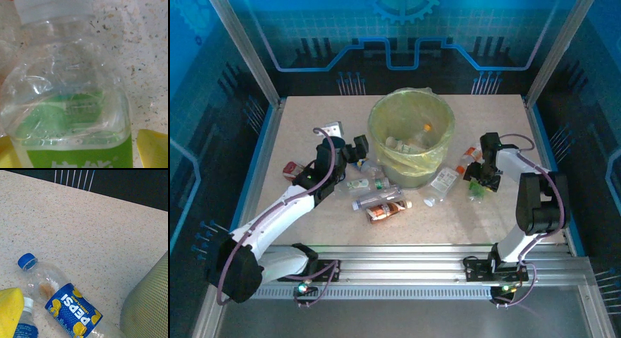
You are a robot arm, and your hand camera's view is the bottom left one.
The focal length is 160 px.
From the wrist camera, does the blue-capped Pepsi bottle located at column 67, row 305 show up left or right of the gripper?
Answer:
Left
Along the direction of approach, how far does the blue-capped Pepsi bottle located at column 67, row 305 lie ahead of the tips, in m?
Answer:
0.102 m
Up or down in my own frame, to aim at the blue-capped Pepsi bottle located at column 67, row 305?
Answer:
Down
